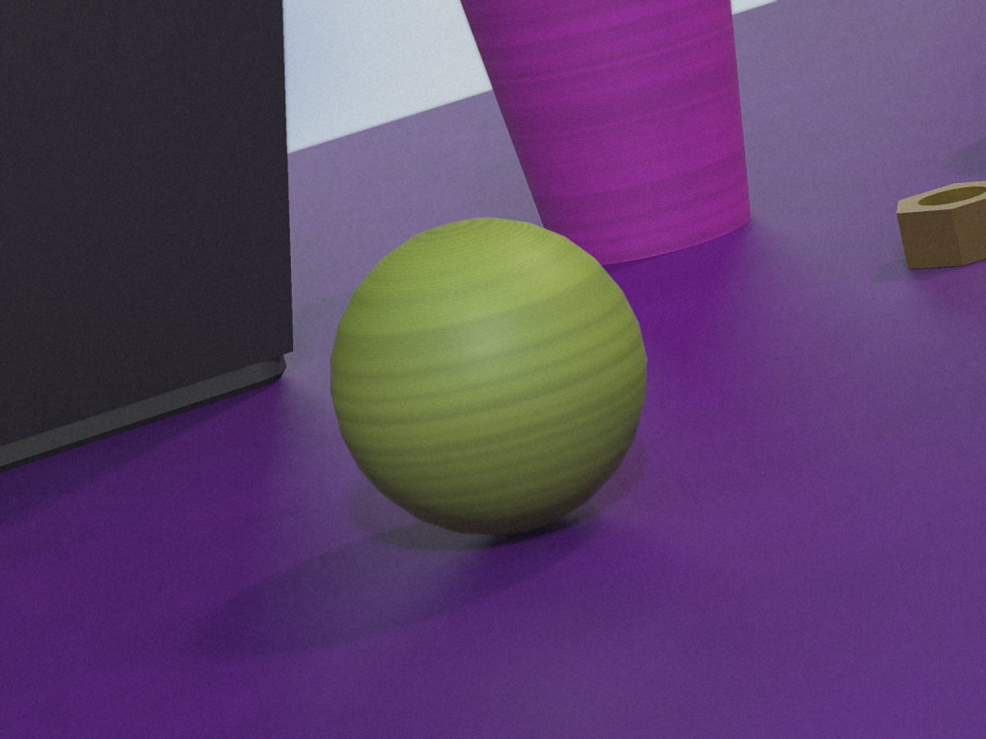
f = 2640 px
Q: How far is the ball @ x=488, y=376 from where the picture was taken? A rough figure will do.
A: 444 mm.
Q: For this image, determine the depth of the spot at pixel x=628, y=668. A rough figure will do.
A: 392 mm.
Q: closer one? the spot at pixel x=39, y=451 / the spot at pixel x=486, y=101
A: The spot at pixel x=39, y=451.
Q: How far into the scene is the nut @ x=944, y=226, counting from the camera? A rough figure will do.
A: 597 mm.
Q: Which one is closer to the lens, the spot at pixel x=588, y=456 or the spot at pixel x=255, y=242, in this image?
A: The spot at pixel x=588, y=456.
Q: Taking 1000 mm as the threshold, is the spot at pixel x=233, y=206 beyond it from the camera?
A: Nope.
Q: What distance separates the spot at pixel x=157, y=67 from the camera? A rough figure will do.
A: 575 mm.
